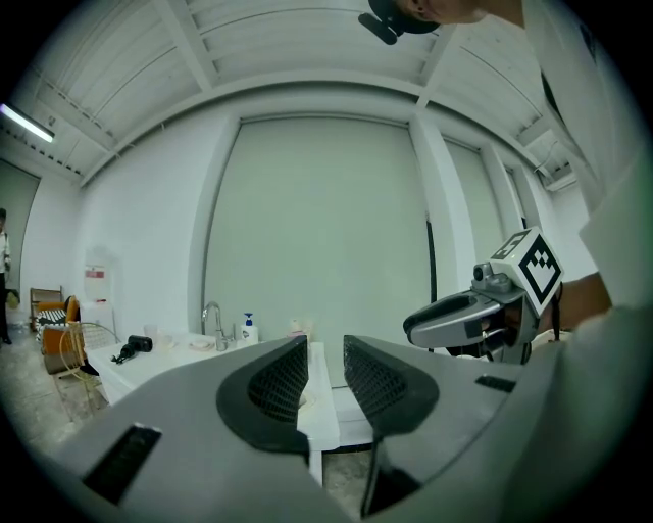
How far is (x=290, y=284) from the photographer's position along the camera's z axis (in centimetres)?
90.4

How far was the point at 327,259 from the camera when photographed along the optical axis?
943mm

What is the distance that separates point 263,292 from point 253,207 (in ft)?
1.880

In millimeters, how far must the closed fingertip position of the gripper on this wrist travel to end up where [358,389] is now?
43

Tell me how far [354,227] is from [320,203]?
27.5cm

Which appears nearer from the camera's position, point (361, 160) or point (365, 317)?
point (365, 317)

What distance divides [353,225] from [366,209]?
15.5 centimetres

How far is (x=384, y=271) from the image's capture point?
3.142 ft

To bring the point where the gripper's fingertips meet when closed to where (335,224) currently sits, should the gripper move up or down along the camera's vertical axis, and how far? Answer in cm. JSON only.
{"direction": "up", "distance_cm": 29.0}

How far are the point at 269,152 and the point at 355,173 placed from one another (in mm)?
704

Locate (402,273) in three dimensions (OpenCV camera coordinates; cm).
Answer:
(50.3, 8.4, 96.5)

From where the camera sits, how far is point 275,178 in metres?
1.014

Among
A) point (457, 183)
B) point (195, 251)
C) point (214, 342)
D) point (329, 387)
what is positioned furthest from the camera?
point (457, 183)

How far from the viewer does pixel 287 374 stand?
0.267 feet

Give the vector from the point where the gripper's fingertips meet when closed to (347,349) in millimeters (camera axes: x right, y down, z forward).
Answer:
(7, 11, -8)

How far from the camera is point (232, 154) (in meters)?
1.035

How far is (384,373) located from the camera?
0.061 metres

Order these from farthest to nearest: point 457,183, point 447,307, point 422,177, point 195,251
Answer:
1. point 422,177
2. point 457,183
3. point 195,251
4. point 447,307

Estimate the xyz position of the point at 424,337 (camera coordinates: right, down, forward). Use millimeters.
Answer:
(103, 81, 136)

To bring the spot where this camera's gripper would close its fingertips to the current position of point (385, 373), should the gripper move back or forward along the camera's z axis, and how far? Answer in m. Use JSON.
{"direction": "back", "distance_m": 0.050}

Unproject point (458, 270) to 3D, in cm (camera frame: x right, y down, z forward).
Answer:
(84.9, 6.2, 81.7)

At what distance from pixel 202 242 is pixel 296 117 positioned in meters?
1.366

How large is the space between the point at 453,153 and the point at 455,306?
6.413 feet

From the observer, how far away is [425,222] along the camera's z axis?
1040mm

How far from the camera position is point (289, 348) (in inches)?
3.39

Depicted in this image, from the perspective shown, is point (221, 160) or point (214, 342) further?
point (221, 160)

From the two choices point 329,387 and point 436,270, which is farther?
point 436,270
